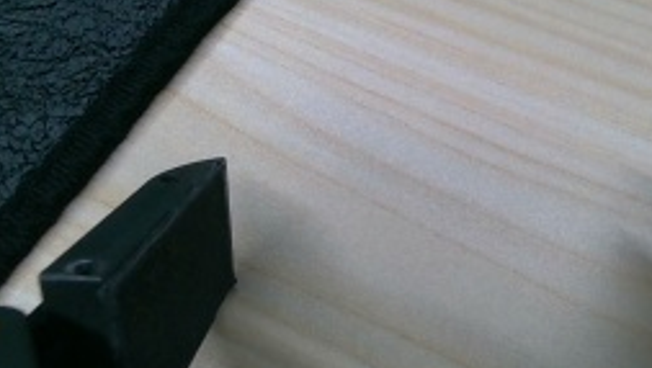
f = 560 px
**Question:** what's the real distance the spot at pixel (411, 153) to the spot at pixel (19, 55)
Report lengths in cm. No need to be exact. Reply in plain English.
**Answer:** A string stretched from the spot at pixel (411, 153) to the spot at pixel (19, 55) would measure 9 cm.

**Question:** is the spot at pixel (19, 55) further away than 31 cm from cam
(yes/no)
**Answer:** no

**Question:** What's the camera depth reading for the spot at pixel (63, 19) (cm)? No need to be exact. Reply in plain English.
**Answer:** In this image, the depth of the spot at pixel (63, 19) is roughly 14 cm.

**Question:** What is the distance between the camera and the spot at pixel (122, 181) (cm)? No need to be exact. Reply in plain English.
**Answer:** The spot at pixel (122, 181) lies at roughly 12 cm from the camera.

